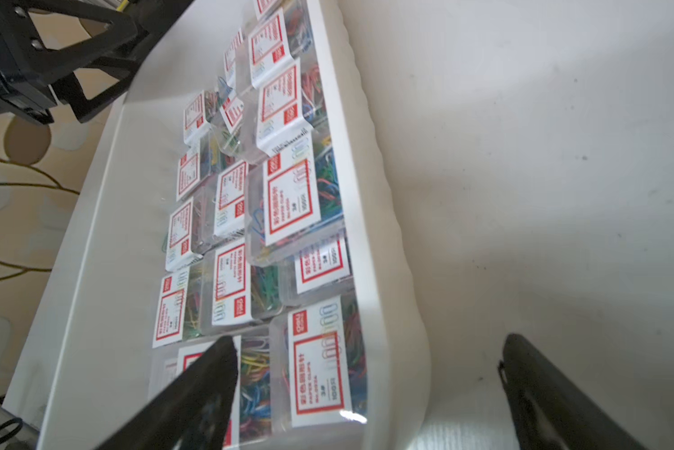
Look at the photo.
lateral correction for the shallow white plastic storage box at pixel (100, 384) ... left
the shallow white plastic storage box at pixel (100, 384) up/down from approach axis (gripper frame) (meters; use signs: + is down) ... 0.126
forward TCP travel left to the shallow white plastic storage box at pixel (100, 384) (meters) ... 0.067
